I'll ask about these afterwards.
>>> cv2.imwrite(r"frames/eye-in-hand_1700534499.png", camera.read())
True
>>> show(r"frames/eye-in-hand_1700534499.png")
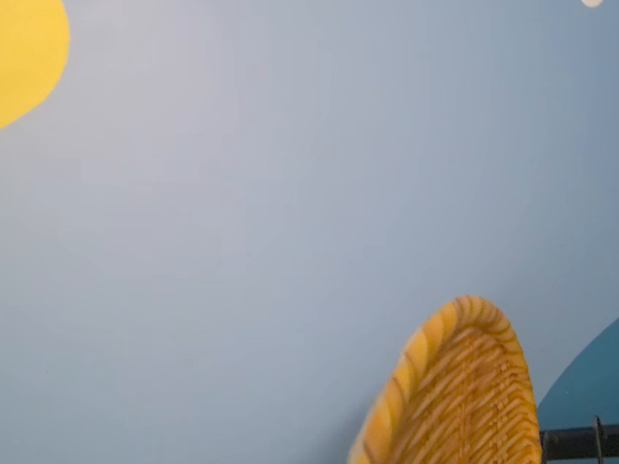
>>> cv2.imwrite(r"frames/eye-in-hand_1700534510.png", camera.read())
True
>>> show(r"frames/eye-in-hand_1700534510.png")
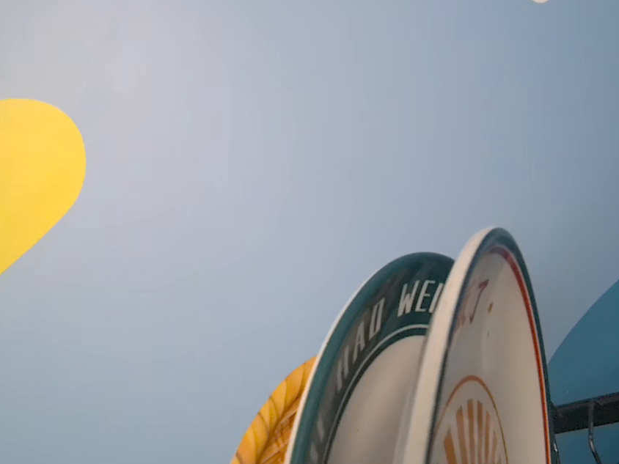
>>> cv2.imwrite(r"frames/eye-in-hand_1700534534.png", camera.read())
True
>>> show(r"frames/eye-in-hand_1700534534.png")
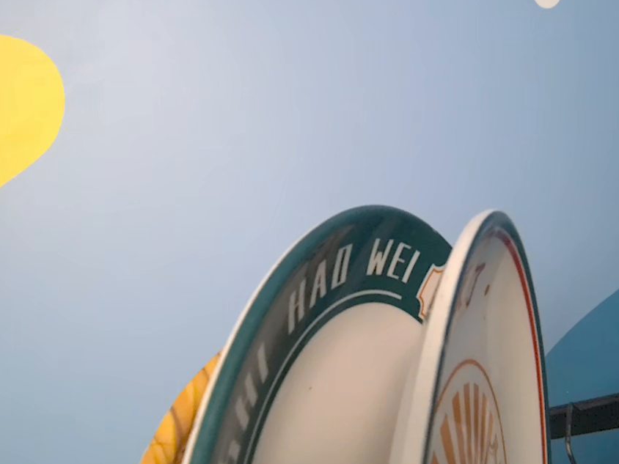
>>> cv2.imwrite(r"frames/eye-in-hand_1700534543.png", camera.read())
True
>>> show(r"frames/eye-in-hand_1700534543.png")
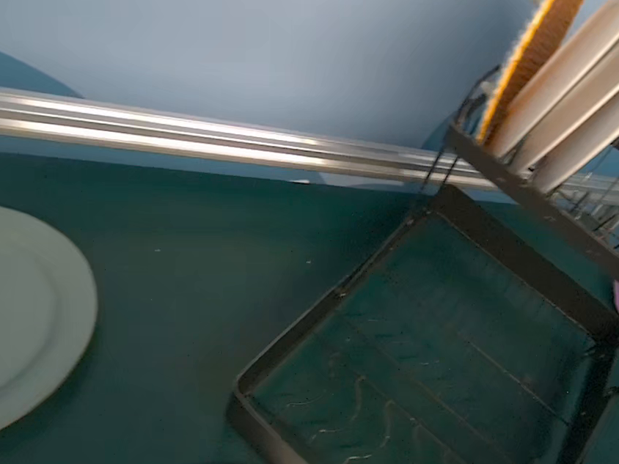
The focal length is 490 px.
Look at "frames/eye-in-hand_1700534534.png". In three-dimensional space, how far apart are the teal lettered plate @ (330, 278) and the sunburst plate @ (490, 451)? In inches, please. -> Approx. 3.4 in
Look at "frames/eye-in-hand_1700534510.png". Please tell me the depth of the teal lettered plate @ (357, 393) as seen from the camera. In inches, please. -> Approx. 5.5 in
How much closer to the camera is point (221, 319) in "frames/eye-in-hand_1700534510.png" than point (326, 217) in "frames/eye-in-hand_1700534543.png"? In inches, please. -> 12.6 in
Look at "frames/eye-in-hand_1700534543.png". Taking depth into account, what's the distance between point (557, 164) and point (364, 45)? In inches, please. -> Approx. 10.7 in
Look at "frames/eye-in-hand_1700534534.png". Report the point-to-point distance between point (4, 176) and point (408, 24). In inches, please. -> Approx. 9.8 in
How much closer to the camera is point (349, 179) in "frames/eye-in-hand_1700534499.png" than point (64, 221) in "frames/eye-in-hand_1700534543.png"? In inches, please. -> 9.9 in
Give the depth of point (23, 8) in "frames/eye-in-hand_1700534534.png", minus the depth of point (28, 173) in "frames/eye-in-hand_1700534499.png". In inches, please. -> 1.9 in
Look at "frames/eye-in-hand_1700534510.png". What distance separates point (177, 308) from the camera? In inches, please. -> Approx. 12.2 in
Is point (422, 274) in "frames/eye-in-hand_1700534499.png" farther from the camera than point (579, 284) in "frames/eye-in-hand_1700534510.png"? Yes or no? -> No
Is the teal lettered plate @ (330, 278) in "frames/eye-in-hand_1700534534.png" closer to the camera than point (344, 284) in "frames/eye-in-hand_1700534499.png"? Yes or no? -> Yes
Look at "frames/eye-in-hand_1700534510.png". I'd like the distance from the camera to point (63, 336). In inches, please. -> Approx. 11.8 in
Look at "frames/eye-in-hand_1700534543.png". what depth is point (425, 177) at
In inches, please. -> Approx. 24.7 in
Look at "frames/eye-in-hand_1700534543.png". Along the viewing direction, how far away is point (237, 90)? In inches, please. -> Approx. 22.3 in
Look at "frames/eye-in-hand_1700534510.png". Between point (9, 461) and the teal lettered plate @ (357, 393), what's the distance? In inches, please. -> Approx. 9.9 in
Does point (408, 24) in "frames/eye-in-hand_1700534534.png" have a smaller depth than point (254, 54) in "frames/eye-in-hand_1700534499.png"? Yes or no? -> No
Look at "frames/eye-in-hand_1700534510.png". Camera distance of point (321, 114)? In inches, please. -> Approx. 12.6 in
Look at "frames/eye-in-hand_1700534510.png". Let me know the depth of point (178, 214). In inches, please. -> Approx. 12.1 in
